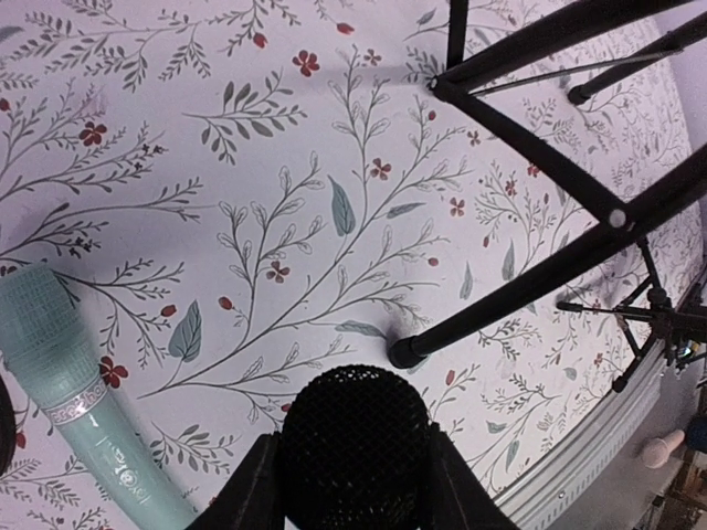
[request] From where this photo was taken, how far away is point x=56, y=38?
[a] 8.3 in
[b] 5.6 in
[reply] b
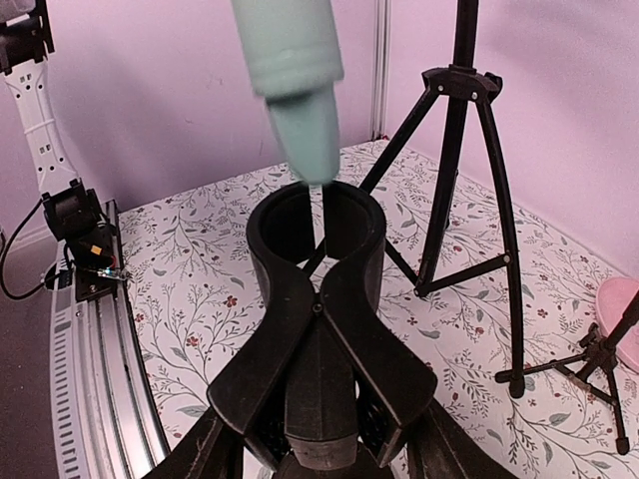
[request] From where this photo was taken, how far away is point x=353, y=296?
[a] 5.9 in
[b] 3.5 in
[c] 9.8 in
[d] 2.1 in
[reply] b
